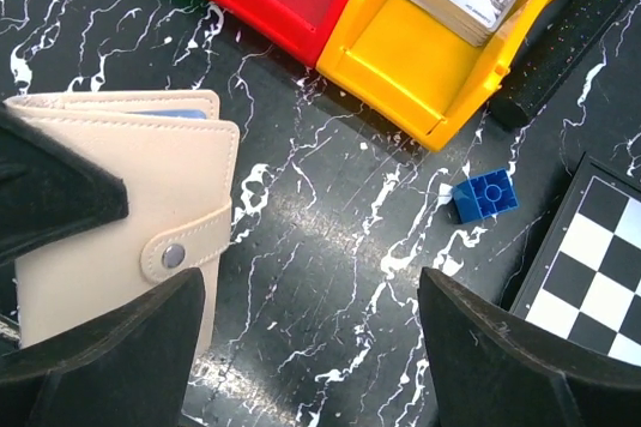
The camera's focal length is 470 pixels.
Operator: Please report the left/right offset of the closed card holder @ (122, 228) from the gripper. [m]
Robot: left 0.065
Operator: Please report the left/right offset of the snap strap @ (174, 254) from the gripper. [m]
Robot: left 0.052
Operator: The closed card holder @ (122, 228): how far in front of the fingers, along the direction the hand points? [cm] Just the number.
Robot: 2.1
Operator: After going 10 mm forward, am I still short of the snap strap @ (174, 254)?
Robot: yes
